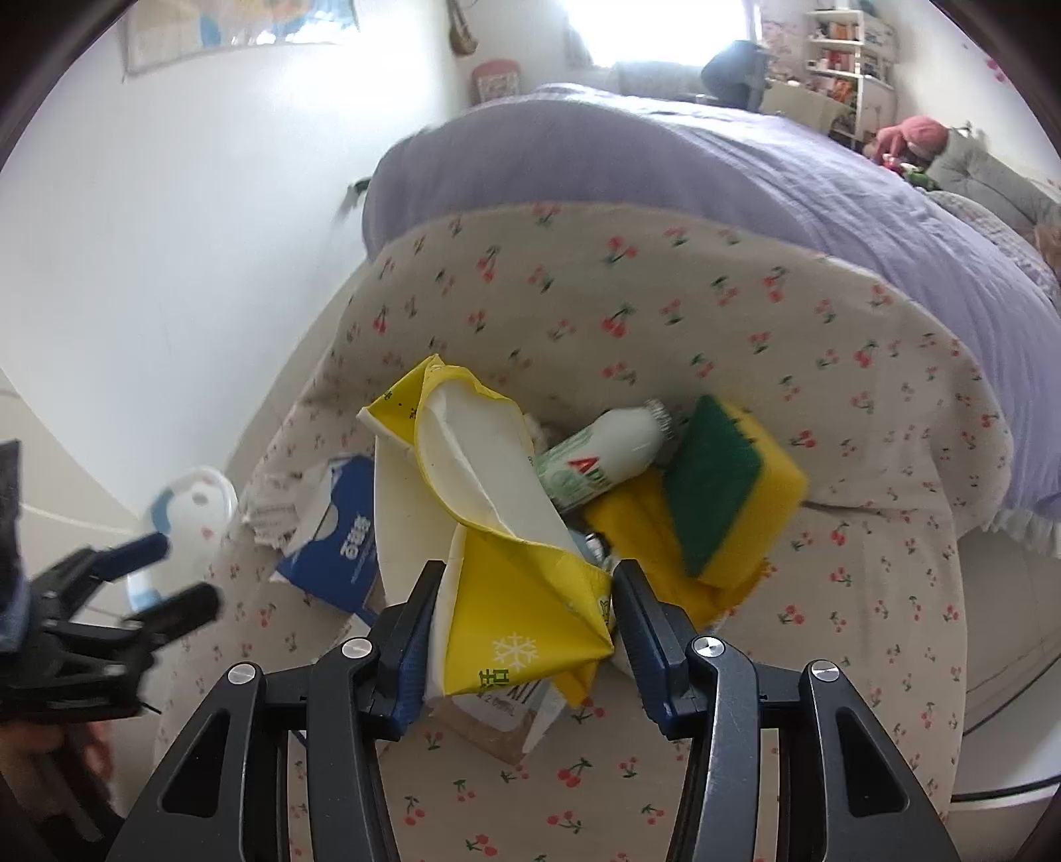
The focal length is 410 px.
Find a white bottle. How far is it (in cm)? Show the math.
Position in the image: (604, 458)
Edges: (589, 425), (625, 481)
Size in the image = sqrt((625 - 589)^2 + (481 - 425)^2) = 67 px
Physical size ≈ 3.5 cm
Depth = focal length * physical size / size in the image = 410 * 3.5 / 67 = 21.4 cm
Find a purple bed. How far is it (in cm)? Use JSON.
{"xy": [664, 166], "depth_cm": 17.0}
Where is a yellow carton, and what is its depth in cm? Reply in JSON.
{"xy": [511, 597], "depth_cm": 9.4}
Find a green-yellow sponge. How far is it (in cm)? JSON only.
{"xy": [723, 491], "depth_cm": 14.7}
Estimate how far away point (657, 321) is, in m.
0.188
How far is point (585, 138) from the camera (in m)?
0.171
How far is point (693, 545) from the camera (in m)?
0.160
